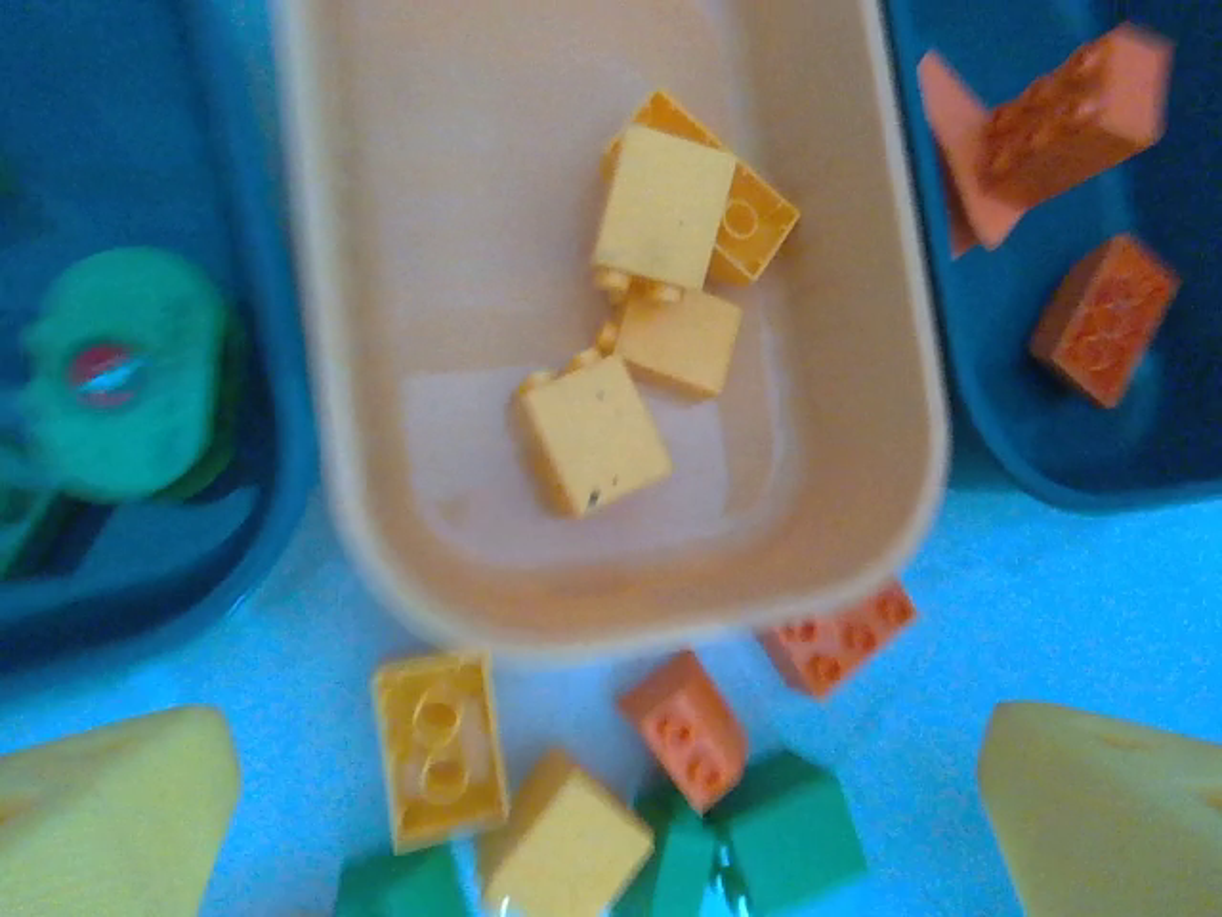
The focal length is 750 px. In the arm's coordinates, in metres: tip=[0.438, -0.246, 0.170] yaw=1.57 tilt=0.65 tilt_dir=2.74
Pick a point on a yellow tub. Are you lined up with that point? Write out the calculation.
Yellow tub: at (629, 623)
Spot straight below the gripper: (501, 665)
Offset right in the picture ≈ 0.033 m
Offset up in the picture ≈ 0.008 m
Picture right, in the arm's axes = (cos(yaw), sin(yaw)) = (cos(1.57), sin(1.57)) = (0.001, 1.000)
Picture up, in the arm's axes = (-sin(yaw), cos(yaw)) = (-1.000, 0.001)
Move = offset right × picture right + offset up × picture up = 0.033 × (0.001, 1.000) + 0.008 × (-1.000, 0.001) = (-0.008, 0.033) m
Goal = tip + move = (0.438, -0.246) + (-0.008, 0.033) = (0.430, -0.213) m
Length of the move = √((-0.008)² + 0.033²) = 0.034 m
Lined up (within 0.02 m)? 0.034 ≥ 0.02, so no
